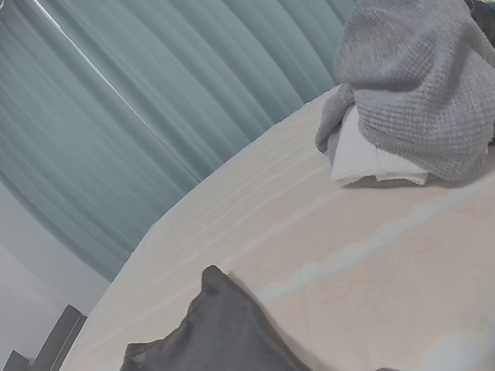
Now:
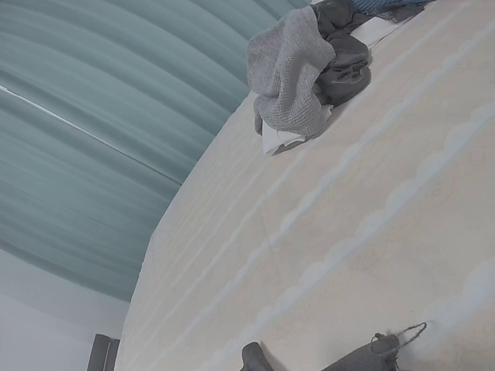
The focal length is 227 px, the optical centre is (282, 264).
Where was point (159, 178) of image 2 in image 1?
[180, 167]
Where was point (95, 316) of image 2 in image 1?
[72, 285]
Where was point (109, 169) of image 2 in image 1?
[131, 142]
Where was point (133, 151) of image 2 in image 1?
[162, 131]
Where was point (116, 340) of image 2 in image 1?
[84, 317]
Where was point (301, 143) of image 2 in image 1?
[414, 186]
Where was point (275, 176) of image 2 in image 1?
[349, 231]
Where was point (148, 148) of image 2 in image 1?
[178, 132]
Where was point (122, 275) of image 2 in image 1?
[112, 253]
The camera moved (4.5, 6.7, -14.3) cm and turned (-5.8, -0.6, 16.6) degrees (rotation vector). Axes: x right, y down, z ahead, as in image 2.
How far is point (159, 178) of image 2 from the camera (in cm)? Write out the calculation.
Match in image 1: (180, 167)
Lens distortion: too large to triangulate
Depth by eye ≈ 139.2 cm
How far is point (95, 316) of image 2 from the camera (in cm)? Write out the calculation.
Match in image 1: (72, 285)
Lens distortion: too large to triangulate
Depth by eye ≈ 189.9 cm
